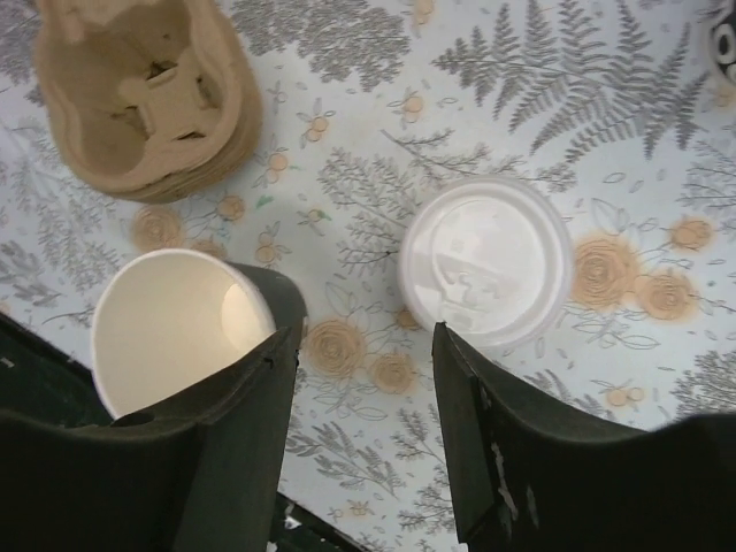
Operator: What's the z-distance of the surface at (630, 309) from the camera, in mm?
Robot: Looks like 268 mm.
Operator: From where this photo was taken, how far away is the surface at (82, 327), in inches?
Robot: It's about 12.9 in away.
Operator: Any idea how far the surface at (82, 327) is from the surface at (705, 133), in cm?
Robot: ~42.5 cm
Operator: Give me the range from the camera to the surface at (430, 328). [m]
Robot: It's roughly 0.238 m from the lens.
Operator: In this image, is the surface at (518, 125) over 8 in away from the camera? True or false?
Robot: True
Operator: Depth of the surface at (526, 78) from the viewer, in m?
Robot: The depth is 0.268 m.
